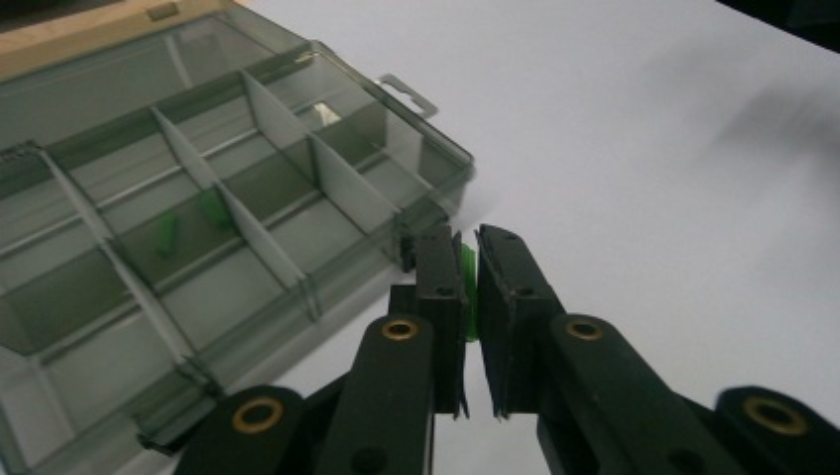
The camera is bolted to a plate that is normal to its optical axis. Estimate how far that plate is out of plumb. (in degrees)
55
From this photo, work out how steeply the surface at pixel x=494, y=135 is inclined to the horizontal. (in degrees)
0
